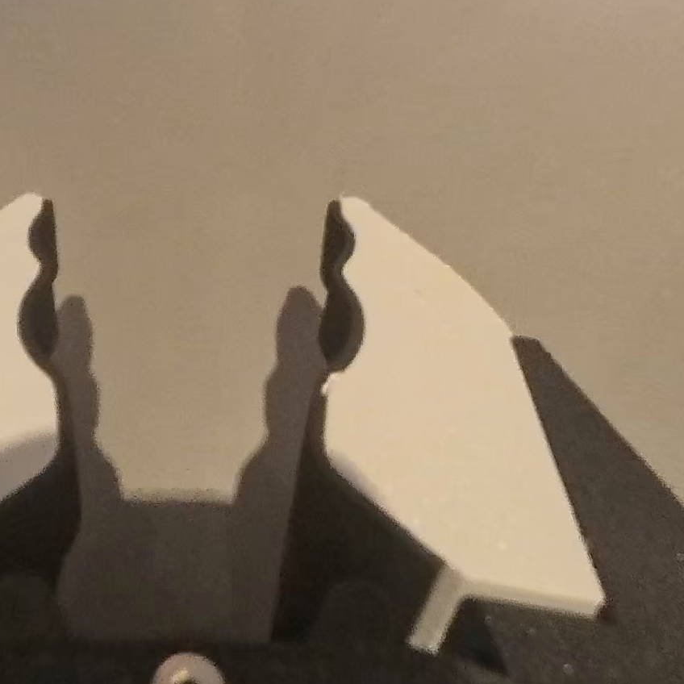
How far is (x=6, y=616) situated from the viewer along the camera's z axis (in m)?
0.056

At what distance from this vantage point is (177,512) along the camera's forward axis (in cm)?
16.9

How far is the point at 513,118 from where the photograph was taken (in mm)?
217

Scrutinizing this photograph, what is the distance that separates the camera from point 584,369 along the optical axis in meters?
0.190

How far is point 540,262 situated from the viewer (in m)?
0.200
